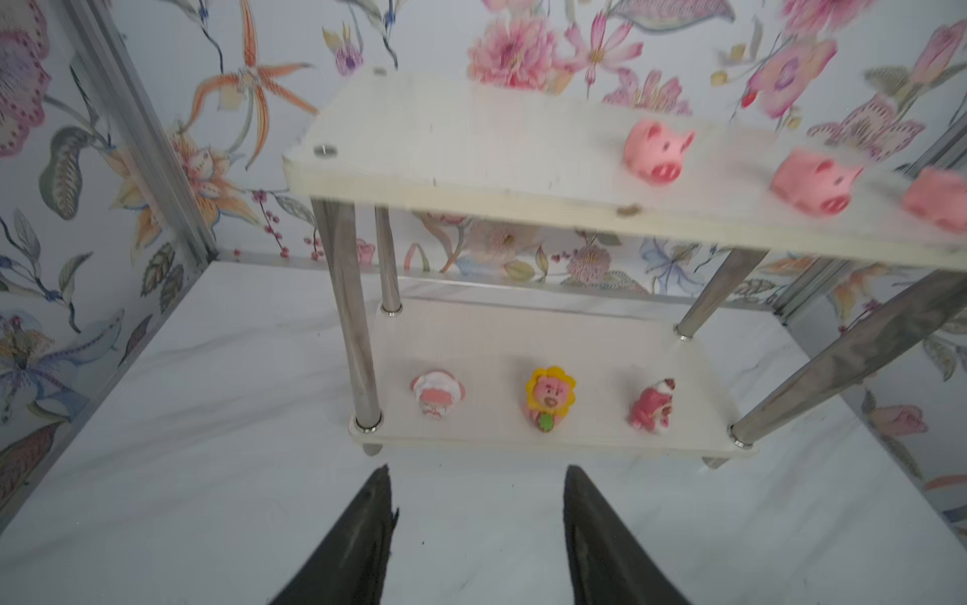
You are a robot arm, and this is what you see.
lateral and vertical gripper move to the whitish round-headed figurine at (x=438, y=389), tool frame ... 0.042 m left and 0.154 m down
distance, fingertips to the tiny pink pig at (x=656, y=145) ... 0.203 m
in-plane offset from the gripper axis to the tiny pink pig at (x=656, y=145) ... 0.107 m right and 0.071 m up
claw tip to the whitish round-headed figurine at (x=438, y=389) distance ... 0.264 m
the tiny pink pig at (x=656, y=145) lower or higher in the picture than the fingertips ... higher
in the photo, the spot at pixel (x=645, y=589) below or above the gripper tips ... below
